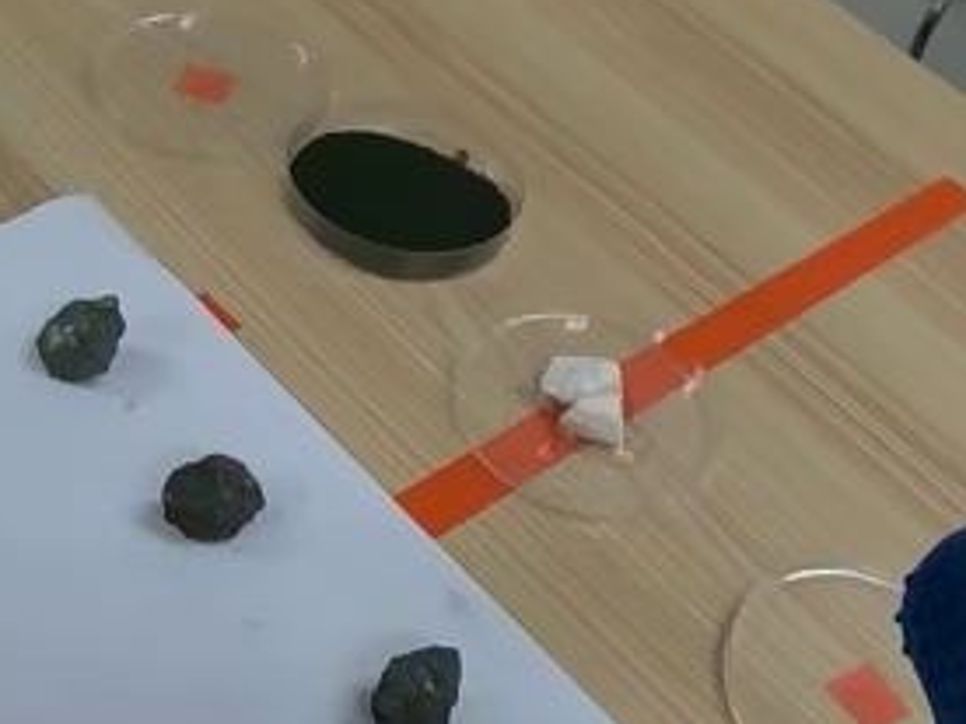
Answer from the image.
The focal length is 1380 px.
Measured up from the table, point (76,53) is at 0.000 m.
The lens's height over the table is 0.334 m.
